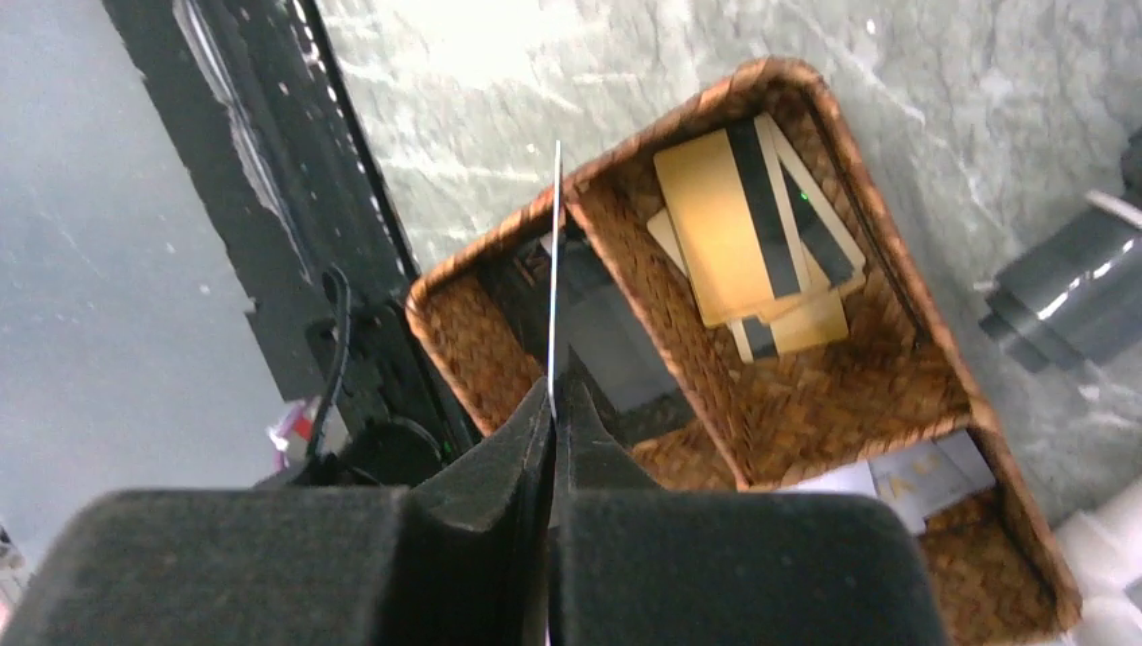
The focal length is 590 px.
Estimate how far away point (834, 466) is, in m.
0.235
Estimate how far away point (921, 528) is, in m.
0.314
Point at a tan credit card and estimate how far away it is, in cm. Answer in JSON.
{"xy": [719, 171], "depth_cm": 27.3}
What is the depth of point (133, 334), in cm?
40.6
